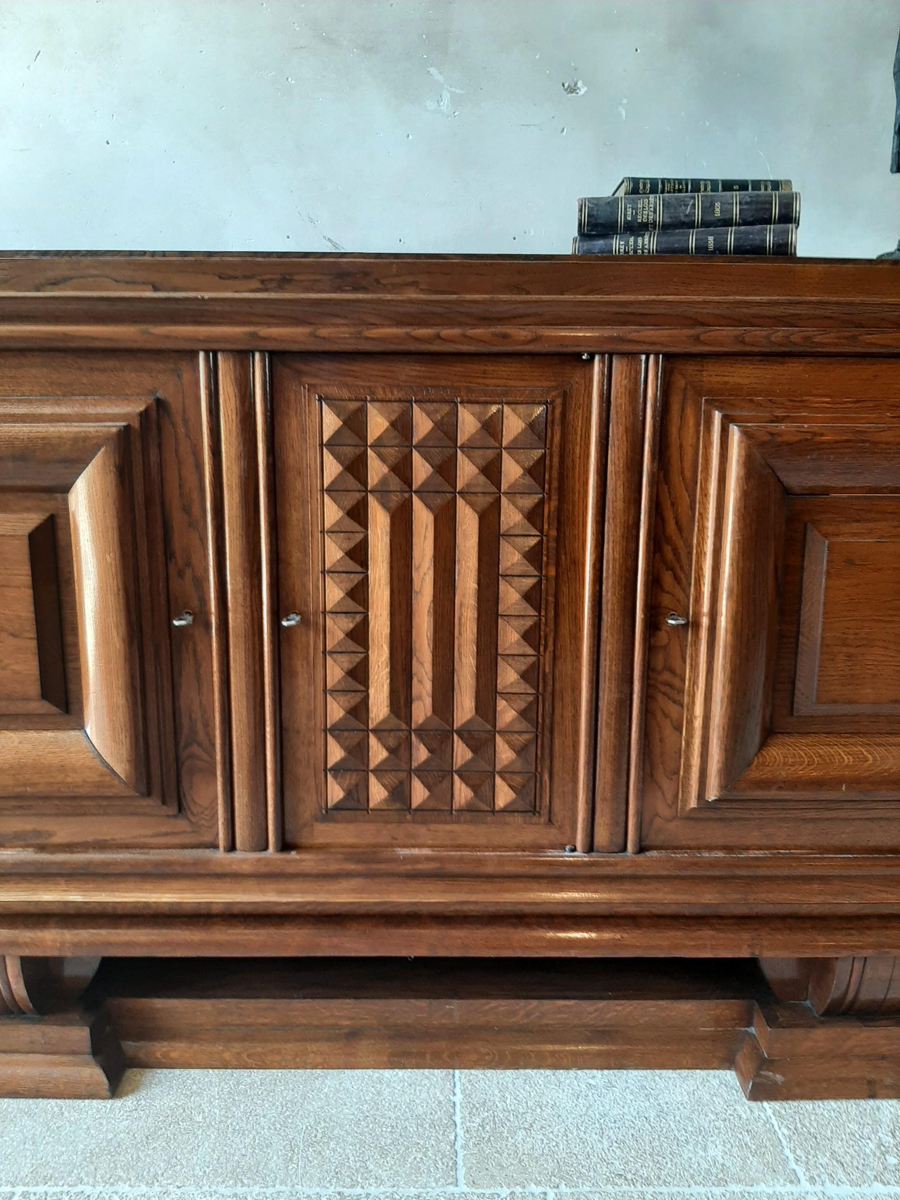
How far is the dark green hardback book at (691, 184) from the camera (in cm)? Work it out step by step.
Opposite edges: (616, 186), (792, 182)
Physical span ≈ 17.8 cm
Span in the image = sqrt((792 - 616)^2 + (186 - 182)^2) = 176 px
Focal length ≈ 790 px
Distance = focal length * physical span / span in the image = 790 * 17.8 / 176 = 79.9 cm
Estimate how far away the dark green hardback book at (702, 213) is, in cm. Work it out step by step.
Opposite edges: (578, 217), (800, 204)
Physical span ≈ 21.6 cm
Span in the image = sqrt((800 - 578)^2 + (217 - 204)^2) = 222 px
Distance = focal length * physical span / span in the image = 790 * 21.6 / 222 = 76.9 cm
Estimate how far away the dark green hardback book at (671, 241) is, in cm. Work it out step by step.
Opposite edges: (573, 240), (796, 240)
Physical span ≈ 21.4 cm
Span in the image = 796 - 573 = 223 px
Distance = focal length * physical span / span in the image = 790 * 21.4 / 223 = 75.8 cm
